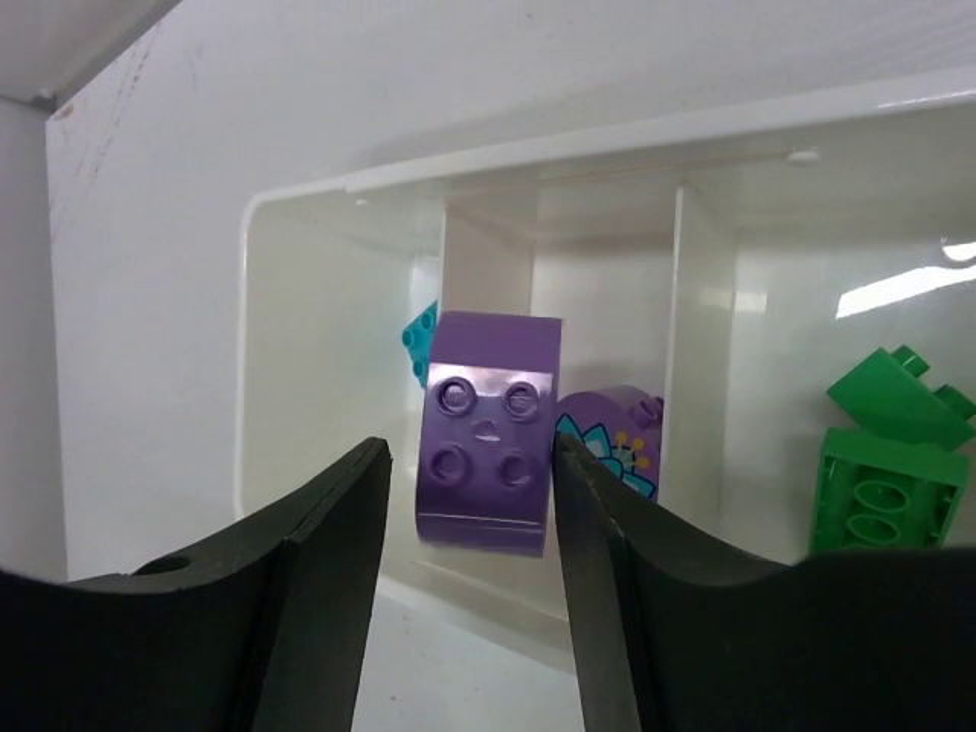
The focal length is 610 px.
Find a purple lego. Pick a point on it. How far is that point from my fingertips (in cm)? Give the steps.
Where the fingertips would meet: pixel (469, 448), depth ≈ 14.9 cm
Purple lego: pixel (493, 382), depth ≈ 14.0 cm
Forward = object depth − fingertip depth = 14.0 − 14.9 = -0.9 cm
Right of the fingertips ≈ 0.6 cm
Down from the fingertips ≈ -1.7 cm
Distance = √(forward² + right² + down²) = √((-0.9)² + 0.6² + (-1.7)²) = 2.0 cm
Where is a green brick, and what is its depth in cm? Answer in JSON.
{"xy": [889, 494], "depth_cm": 16.2}
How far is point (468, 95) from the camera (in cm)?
29.3
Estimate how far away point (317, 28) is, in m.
0.358
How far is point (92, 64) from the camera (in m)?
0.553
